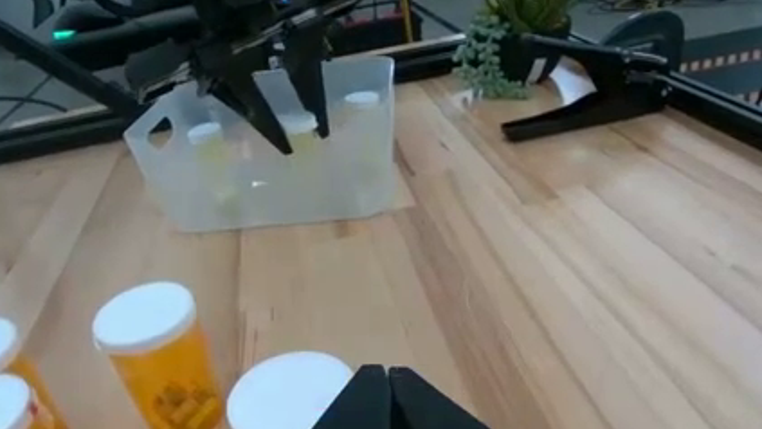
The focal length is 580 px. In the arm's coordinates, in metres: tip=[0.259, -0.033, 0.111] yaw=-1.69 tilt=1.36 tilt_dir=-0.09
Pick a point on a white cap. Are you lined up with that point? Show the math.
White cap: pixel (281, 395)
Going straight down, the gripper lands: below the picture
Offset right in the picture ≈ -0.038 m
Offset up in the picture ≈ 0.066 m
Picture right, in the arm's axes = (cos(yaw), sin(yaw)) = (cos(-1.69), sin(-1.69)) = (-0.119, -0.993)
Picture up, in the arm's axes = (-sin(yaw), cos(yaw)) = (0.993, -0.119)
Move = offset right × picture right + offset up × picture up = -0.038 × (-0.119, -0.993) + 0.066 × (0.993, -0.119) = (0.070, 0.030) m
New position = tip + move = (0.259, -0.033) + (0.070, 0.030) = (0.329, -0.003) m
Distance to move = √(0.070² + 0.030²) = 0.076 m
Lined up (within 0.02 m)? 0.076 ≥ 0.02, so no
